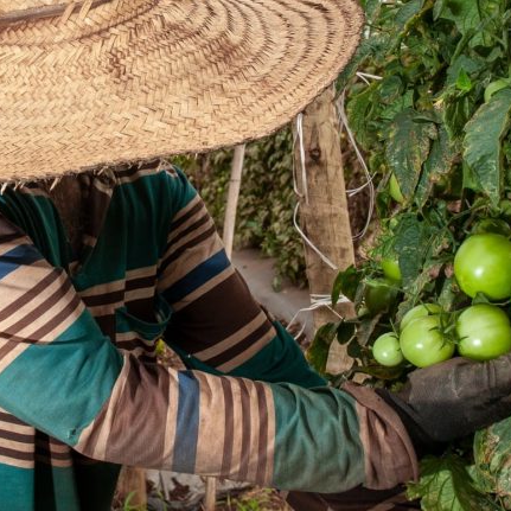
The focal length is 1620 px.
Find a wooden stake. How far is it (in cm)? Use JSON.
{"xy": [325, 205], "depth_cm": 199.9}
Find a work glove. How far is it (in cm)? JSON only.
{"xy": [477, 390], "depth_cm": 129.2}
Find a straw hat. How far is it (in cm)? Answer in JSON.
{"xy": [64, 50], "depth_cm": 142.8}
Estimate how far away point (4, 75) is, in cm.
143.0
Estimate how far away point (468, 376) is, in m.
1.299
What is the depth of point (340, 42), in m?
1.473
